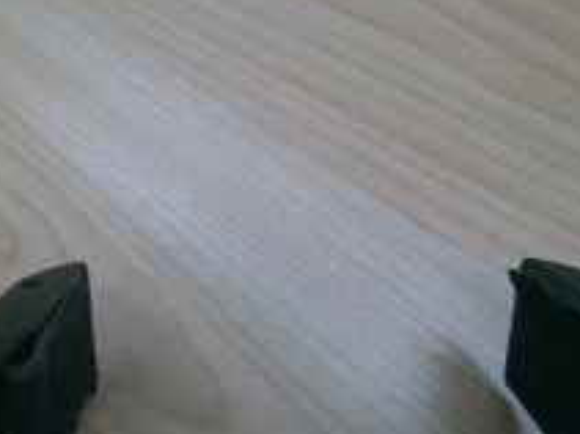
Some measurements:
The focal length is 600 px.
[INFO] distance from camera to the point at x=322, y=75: 0.144 metres
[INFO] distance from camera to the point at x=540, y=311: 0.084 metres
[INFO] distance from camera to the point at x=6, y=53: 0.138 metres
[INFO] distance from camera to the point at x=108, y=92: 0.135 metres
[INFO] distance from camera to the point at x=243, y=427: 0.100 metres
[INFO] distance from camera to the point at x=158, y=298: 0.110 metres
